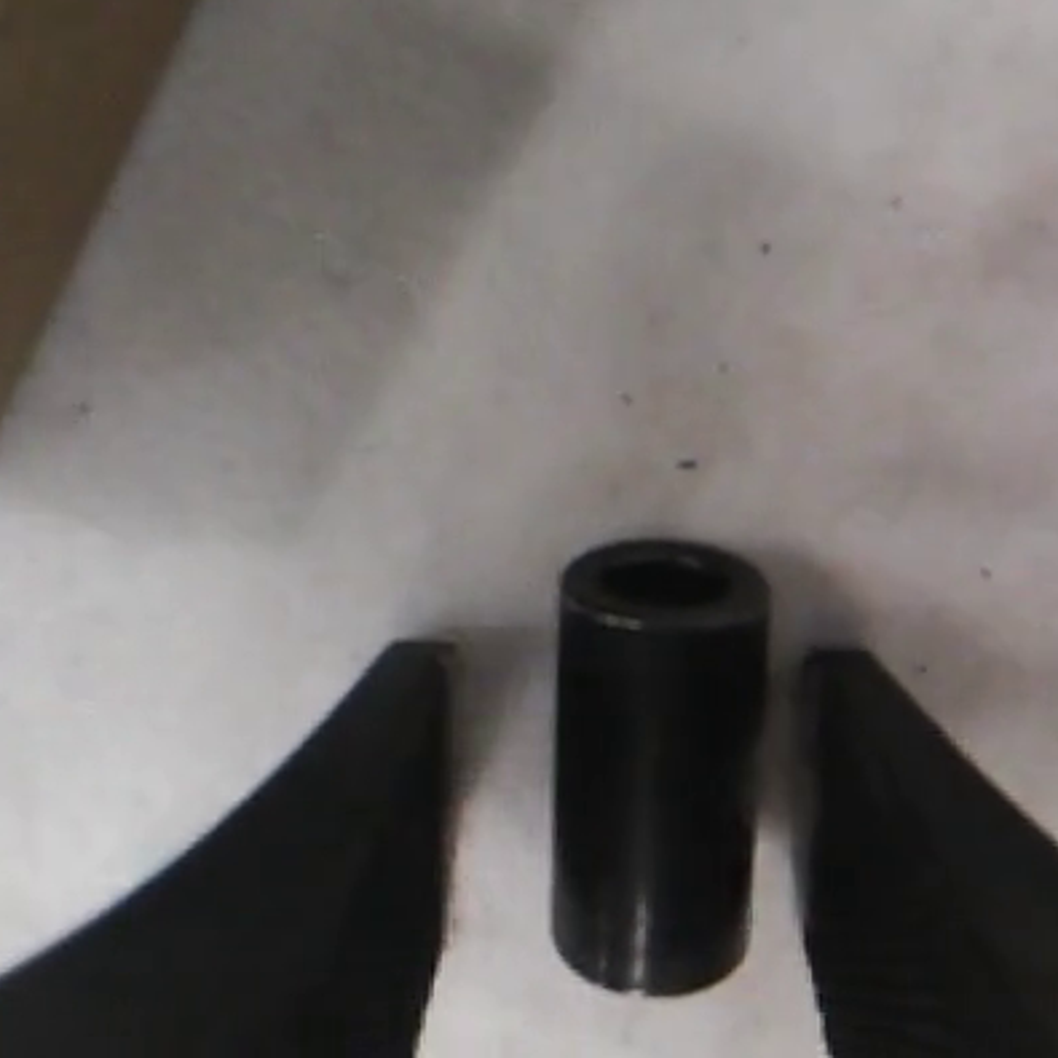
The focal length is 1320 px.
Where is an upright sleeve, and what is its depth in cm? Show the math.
Position in the image: (657, 802)
Opposite edges: (649, 995), (667, 542)
Size in pixels = sqrt((667 - 649)**2 + (995 - 542)**2) = 453 px
Real size ~ 3.7 cm
Distance from the camera = focal length * real size / size in pixels = 1320 * 3.7 / 453 = 10.8 cm
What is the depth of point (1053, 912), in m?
0.076
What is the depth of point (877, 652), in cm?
12.0
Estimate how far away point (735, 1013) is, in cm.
13.0
